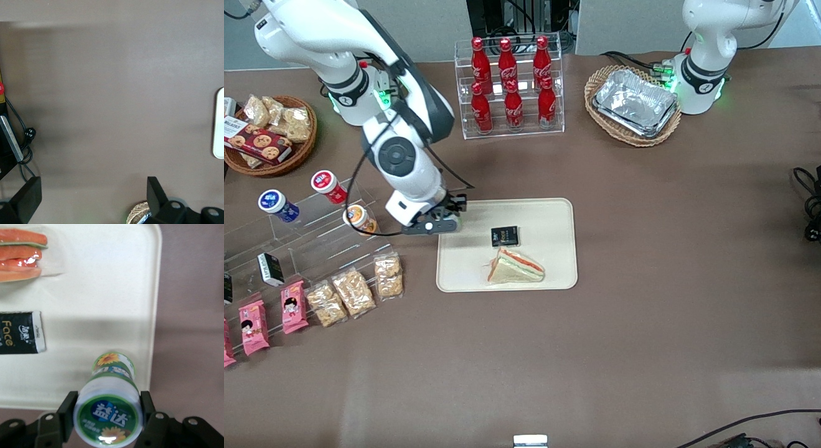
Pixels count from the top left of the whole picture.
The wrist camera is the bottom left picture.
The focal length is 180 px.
The spot at (83, 402) and the cream rectangular tray at (110, 294): distance?
1. 5.8 inches 2. 11.8 inches
=> 1. 5.8 inches
what is distance of the spot at (33, 233) to the camera
1. 12.8 inches 2. 8.0 inches
=> 2. 8.0 inches
Where along the depth axis is the cream rectangular tray at (110, 294), counting from the camera?
1. 19.7 inches 2. 9.4 inches 3. 2.1 inches 4. 4.5 inches
=> 2. 9.4 inches
Estimate the distance that separates the spot at (33, 233) and the spot at (39, 354).
1. 6.2 inches 2. 4.1 inches 3. 9.1 inches
=> 1. 6.2 inches
What is the distance between the camera and the spot at (145, 266)?
1. 13.3 inches 2. 8.9 inches 3. 5.9 inches 4. 4.0 inches
=> 2. 8.9 inches
